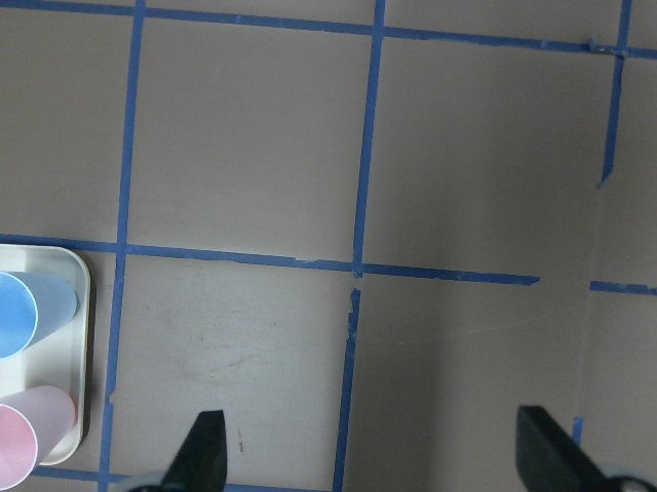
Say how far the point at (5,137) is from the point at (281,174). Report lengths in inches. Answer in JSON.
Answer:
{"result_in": 11.1}
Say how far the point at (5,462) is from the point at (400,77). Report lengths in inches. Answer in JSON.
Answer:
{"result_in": 20.5}
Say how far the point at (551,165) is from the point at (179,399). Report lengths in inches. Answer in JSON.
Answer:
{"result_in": 17.6}
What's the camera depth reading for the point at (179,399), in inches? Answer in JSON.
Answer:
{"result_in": 19.2}
